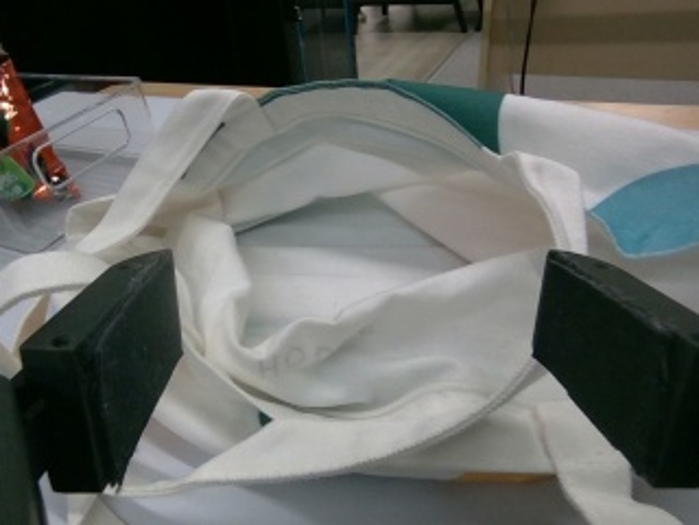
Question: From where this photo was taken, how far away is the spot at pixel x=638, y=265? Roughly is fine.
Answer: About 19 cm from the camera.

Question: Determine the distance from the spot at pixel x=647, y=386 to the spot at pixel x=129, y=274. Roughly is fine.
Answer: Approximately 9 cm.

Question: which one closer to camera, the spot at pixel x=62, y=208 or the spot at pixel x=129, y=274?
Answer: Going with the spot at pixel x=129, y=274.

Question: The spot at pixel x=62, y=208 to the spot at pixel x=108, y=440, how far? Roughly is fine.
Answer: Straight line: 36 cm.

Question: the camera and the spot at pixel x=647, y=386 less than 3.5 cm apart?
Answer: No

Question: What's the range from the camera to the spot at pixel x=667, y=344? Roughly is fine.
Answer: Around 7 cm.

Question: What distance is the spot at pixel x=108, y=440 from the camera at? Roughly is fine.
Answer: I'd estimate 7 cm.

